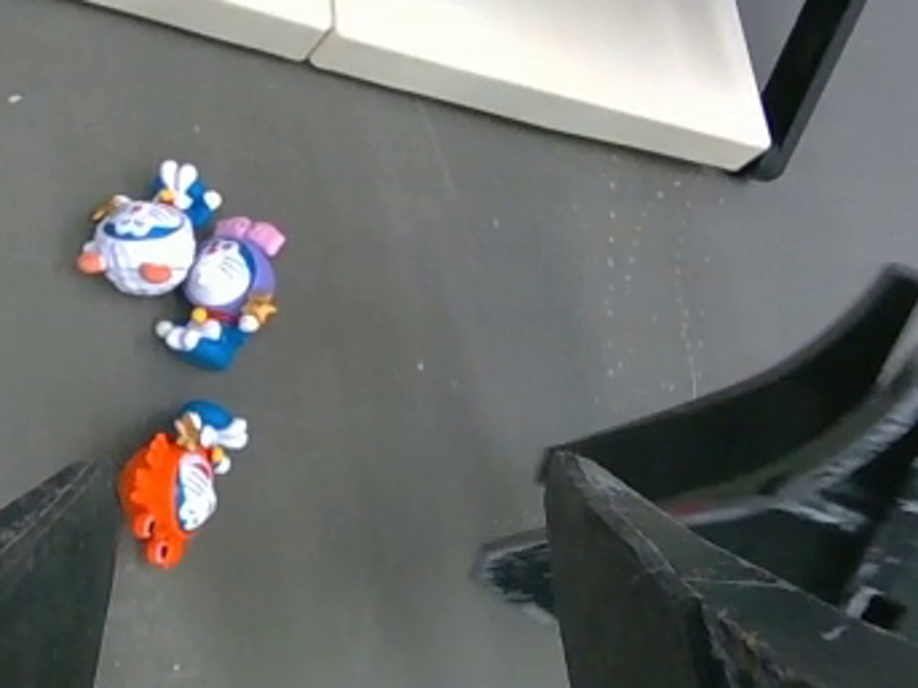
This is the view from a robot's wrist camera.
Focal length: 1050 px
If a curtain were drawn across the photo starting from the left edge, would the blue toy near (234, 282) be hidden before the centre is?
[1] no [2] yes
2
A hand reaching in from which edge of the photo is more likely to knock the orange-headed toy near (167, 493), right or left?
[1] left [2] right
1
